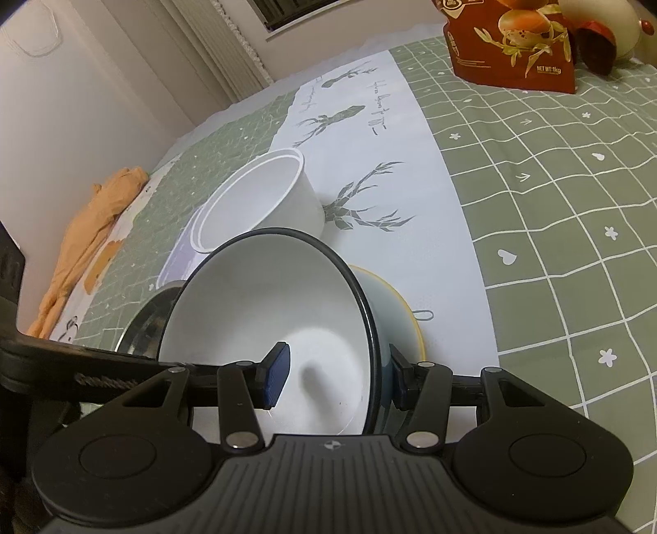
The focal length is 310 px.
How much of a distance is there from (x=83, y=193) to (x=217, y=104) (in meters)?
1.287

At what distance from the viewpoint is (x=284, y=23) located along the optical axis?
5.089ft

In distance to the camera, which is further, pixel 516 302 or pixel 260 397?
pixel 516 302

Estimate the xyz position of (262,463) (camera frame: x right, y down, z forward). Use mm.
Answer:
(-13, 35, 49)

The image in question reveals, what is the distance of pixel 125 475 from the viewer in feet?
0.124

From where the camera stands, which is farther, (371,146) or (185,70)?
(185,70)

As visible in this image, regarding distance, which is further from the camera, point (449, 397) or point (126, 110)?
point (126, 110)

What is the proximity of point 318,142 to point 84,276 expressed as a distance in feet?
3.093

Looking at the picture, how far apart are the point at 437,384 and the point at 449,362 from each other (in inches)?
4.57

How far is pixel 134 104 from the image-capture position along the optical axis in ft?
4.235

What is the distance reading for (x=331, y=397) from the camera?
0.147 m

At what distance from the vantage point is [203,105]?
70.73 inches

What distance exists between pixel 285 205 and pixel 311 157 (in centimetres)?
24.6

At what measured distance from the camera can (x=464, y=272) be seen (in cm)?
21.8

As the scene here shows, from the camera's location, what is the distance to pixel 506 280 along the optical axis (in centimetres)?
19.7

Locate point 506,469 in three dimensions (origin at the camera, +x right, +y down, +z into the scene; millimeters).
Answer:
(33, 36, 43)

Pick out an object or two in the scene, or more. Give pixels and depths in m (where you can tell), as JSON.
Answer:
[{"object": "white plastic bowl", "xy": [254, 205], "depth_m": 0.363}, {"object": "pink tray", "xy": [177, 263], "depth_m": 0.408}, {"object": "yellow-rimmed plate", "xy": [402, 311]}, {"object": "steel bowl", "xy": [143, 324], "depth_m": 0.309}, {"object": "red snack bag", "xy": [513, 41]}, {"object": "orange cloth", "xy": [90, 226], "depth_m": 0.927}]

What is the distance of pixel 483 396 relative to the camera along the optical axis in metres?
0.073
